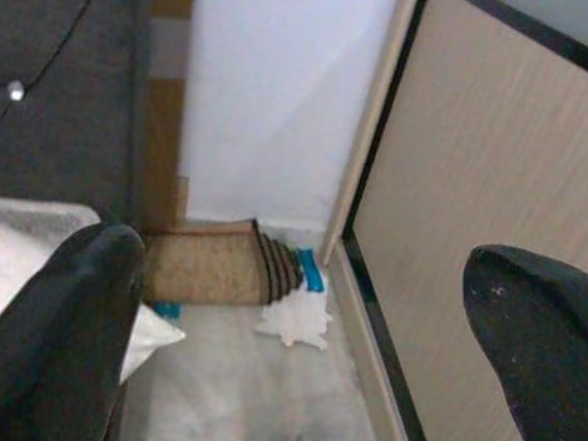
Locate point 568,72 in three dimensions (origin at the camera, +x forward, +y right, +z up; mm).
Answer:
(592, 310, 168)

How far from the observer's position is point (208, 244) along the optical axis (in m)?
1.104

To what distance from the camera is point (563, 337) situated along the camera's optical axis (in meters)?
0.073

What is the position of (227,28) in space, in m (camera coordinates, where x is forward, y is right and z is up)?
(0.958, -0.125, 0.360)

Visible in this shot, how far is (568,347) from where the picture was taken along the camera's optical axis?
72mm

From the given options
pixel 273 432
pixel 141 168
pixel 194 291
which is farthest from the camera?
pixel 194 291

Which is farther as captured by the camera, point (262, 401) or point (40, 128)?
point (262, 401)

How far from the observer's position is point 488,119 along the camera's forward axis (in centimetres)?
72.5

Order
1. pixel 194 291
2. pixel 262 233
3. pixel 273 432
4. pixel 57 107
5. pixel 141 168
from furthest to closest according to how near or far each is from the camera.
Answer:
pixel 262 233, pixel 194 291, pixel 273 432, pixel 141 168, pixel 57 107

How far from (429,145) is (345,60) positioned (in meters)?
0.279

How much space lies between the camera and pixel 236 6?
0.940 m

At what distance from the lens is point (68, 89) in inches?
22.93

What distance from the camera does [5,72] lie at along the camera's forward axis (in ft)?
1.838

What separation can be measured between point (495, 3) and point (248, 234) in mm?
665

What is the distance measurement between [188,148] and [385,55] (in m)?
0.441

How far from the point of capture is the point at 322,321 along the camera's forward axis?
3.577 feet

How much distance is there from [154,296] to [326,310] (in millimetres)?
367

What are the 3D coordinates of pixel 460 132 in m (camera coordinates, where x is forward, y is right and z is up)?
(0.790, 0.252, 0.134)

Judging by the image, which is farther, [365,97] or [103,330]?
[365,97]

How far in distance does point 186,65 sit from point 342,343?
634 millimetres

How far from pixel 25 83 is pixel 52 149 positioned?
0.085 metres

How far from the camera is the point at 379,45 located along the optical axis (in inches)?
40.44
